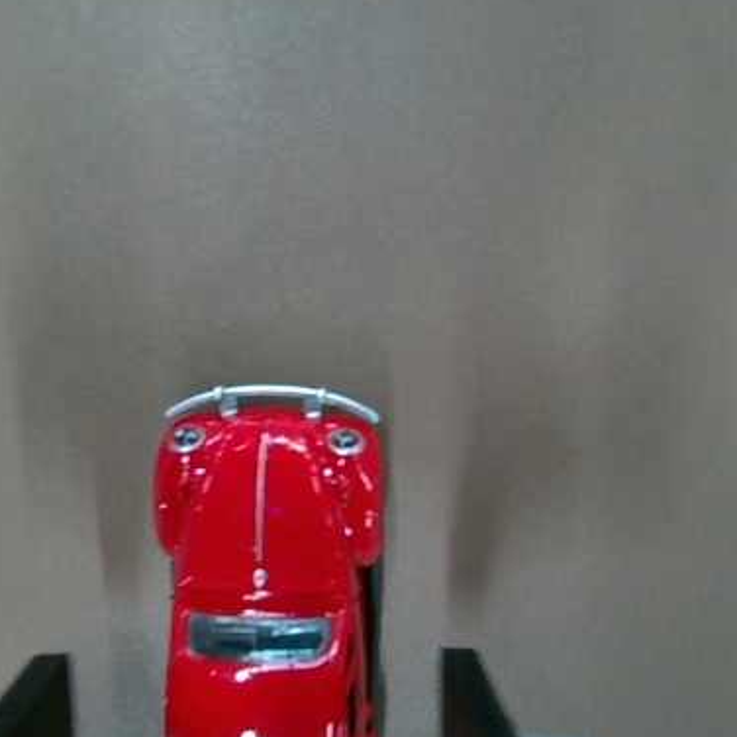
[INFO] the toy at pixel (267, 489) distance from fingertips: 0.052m
